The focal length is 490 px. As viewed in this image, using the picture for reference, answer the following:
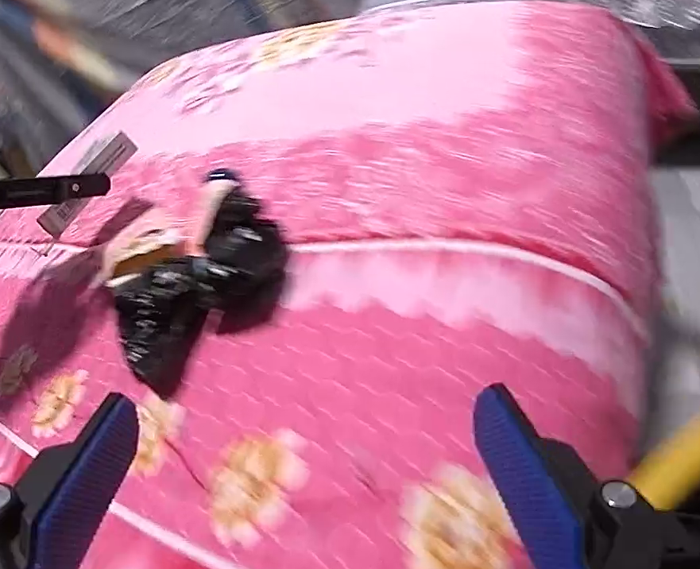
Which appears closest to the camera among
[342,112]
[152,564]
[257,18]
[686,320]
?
[152,564]

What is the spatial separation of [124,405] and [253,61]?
0.553 m

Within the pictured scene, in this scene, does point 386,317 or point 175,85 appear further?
point 175,85

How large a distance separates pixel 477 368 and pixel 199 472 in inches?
5.26

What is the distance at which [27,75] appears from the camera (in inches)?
65.14

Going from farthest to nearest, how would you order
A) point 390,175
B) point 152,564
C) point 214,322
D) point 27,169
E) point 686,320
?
point 27,169
point 686,320
point 390,175
point 214,322
point 152,564

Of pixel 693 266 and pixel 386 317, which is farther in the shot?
pixel 693 266

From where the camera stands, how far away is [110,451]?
0.306ft

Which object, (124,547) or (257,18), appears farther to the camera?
(257,18)

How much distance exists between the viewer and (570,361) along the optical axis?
8.14 inches

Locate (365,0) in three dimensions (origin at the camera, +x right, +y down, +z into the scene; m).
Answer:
(0.050, -0.661, 1.004)

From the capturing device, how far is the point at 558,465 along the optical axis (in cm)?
8.5

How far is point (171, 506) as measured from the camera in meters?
0.198

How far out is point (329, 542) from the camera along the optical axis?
169mm

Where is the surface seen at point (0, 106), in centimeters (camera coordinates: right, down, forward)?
(-169.6, -86.7, 182.2)

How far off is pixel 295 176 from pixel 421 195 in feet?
0.368

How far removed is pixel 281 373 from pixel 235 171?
0.219 m

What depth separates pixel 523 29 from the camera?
39.1 centimetres

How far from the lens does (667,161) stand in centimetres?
98.1

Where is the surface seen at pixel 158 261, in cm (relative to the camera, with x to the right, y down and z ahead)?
(-12.3, -1.5, 29.7)

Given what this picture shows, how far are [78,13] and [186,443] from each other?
185.7 cm

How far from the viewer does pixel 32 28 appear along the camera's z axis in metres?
1.470

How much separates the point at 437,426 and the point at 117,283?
0.729 ft
